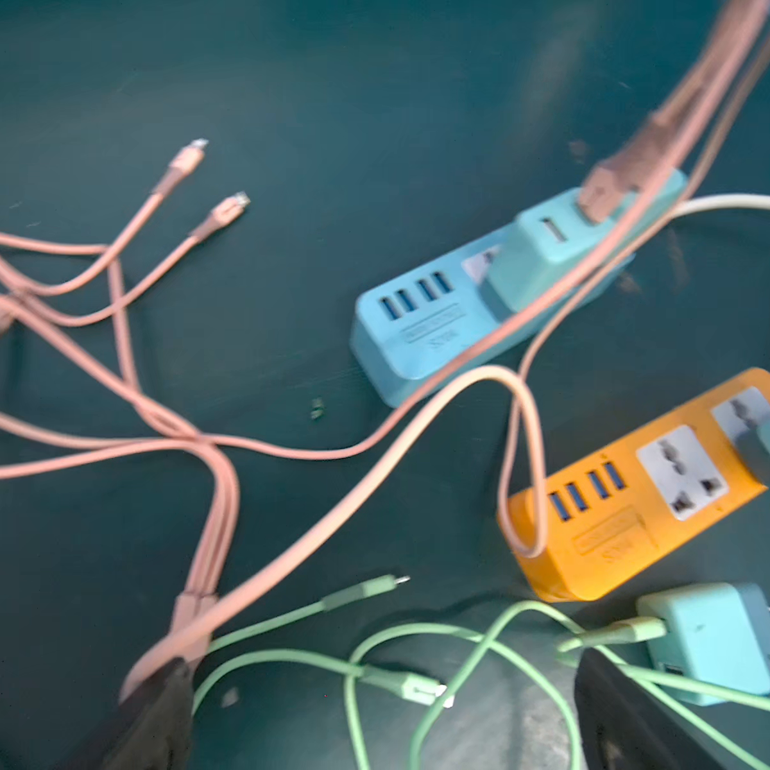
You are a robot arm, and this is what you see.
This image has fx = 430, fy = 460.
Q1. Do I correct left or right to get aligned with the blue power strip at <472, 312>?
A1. right

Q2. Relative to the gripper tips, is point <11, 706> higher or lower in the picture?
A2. Lower.

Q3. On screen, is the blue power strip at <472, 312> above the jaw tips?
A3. Yes.

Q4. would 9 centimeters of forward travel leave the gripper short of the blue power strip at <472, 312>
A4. Yes.

